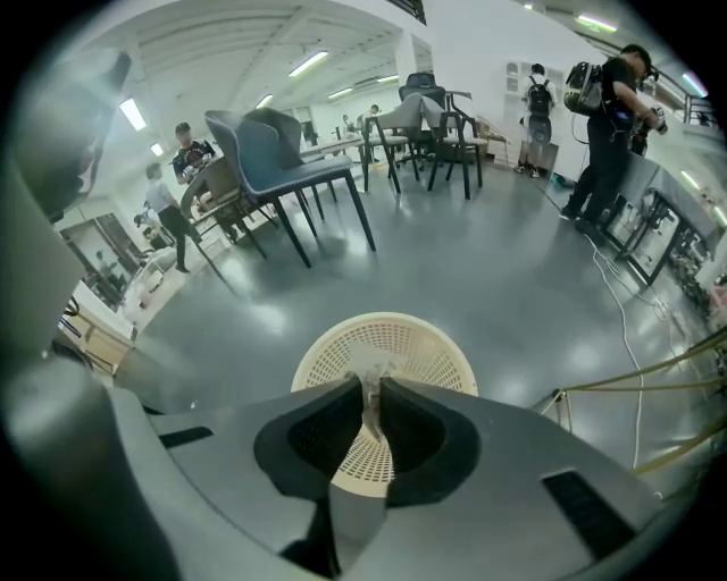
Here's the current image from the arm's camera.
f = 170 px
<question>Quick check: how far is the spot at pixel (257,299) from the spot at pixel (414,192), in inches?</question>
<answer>Somewhere around 60.2 inches.</answer>
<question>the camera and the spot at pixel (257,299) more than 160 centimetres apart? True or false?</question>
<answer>false</answer>
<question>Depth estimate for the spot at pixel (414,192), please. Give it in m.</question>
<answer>1.430 metres, roughly.</answer>
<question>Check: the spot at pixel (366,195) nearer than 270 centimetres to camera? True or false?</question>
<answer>true</answer>
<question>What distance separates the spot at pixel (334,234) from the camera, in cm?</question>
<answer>Somewhere near 113.3 centimetres.</answer>
